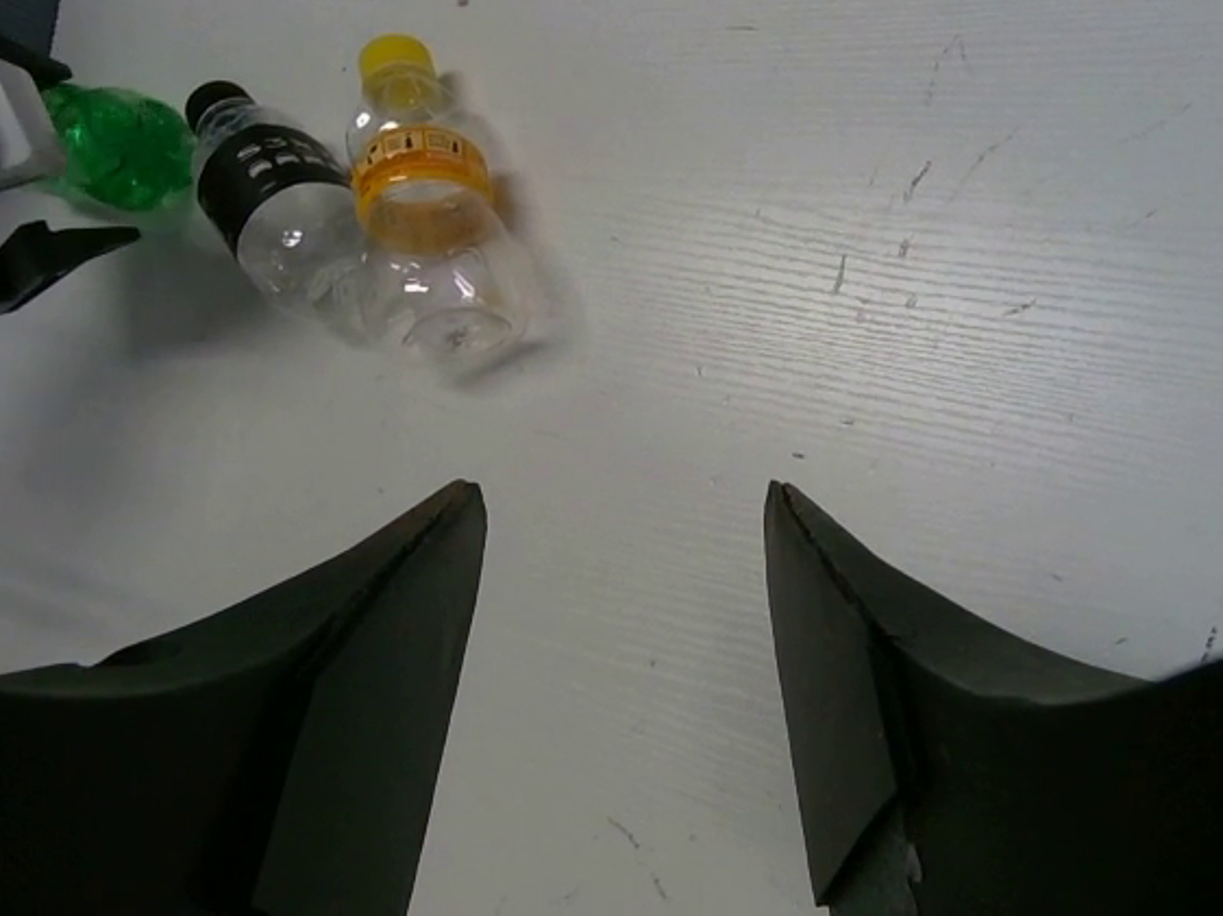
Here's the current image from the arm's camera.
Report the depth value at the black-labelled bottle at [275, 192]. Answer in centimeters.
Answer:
Roughly 35.4 centimeters.
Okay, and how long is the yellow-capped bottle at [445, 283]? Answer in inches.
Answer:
Roughly 5.6 inches.
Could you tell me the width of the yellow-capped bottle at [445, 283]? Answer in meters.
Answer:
Roughly 0.054 meters.
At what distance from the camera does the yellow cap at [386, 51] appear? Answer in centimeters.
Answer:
Roughly 36.8 centimeters.
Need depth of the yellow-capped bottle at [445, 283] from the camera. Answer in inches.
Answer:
Roughly 14.0 inches.
